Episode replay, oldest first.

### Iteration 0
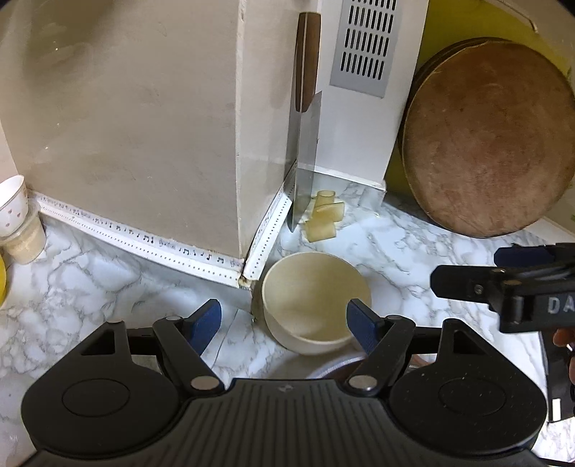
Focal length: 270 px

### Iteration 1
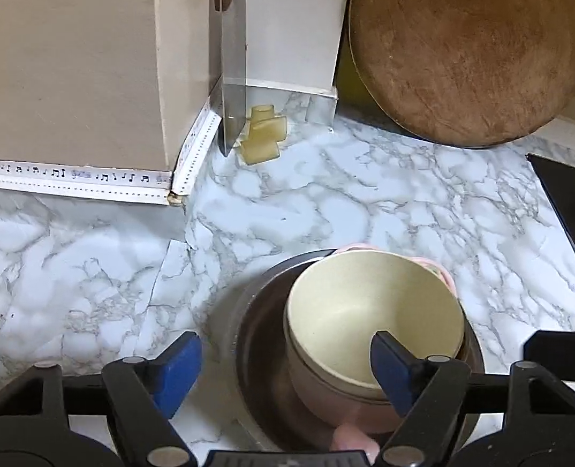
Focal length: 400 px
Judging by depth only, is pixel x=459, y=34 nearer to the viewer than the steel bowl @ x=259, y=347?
nope

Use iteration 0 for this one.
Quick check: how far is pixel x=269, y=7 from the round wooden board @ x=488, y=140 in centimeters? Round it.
Roughly 37 cm.

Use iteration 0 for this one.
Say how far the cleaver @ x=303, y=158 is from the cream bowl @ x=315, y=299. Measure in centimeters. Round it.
About 19 cm, straight-line.

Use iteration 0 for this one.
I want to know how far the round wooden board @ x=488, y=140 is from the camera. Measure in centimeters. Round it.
31 cm.

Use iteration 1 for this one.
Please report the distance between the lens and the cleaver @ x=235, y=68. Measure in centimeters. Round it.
About 46 cm.

